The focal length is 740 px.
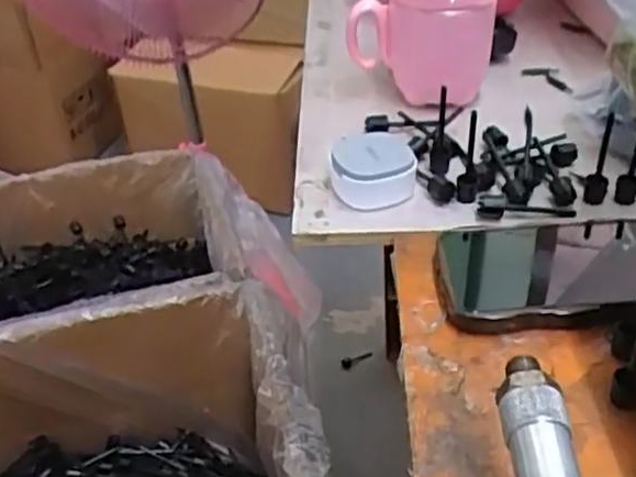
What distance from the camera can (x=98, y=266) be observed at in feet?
3.36

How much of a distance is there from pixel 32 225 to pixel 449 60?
0.72 meters

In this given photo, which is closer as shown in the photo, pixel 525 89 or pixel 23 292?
pixel 525 89

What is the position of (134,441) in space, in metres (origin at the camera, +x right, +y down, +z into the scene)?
(-0.221, 0.245, 0.892)

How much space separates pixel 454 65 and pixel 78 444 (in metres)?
0.63

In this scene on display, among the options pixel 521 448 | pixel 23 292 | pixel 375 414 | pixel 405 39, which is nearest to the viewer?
pixel 521 448

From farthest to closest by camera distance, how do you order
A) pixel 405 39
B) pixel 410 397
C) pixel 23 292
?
pixel 23 292
pixel 405 39
pixel 410 397

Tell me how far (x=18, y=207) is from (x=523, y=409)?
95.5 cm

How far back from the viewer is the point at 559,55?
63.1 cm

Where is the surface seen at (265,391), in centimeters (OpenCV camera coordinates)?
(-5.1, 14.8, 70.9)

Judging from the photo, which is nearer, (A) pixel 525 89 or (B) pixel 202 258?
(A) pixel 525 89

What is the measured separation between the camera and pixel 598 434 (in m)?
0.33

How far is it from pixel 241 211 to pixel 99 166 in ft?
0.68

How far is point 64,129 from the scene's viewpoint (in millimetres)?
1873

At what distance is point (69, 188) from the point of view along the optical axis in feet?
3.61

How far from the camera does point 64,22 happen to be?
1.13 m

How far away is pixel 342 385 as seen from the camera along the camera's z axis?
1265mm

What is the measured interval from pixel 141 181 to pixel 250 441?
0.40 metres

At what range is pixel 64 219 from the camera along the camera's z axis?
1.09 metres

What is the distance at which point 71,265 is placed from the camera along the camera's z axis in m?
1.04

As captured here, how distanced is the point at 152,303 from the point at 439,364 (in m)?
0.50

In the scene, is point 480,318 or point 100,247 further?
point 100,247

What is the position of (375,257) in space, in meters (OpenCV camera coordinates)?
(0.102, 0.035, 1.312)
